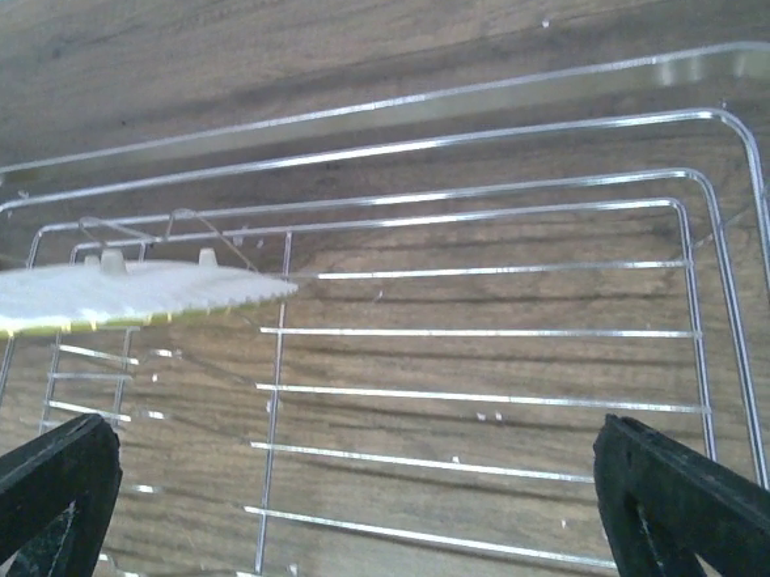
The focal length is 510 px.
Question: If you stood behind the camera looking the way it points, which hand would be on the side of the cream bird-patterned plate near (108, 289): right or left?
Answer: Left.

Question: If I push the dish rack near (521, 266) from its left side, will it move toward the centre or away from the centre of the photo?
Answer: Away from the centre.

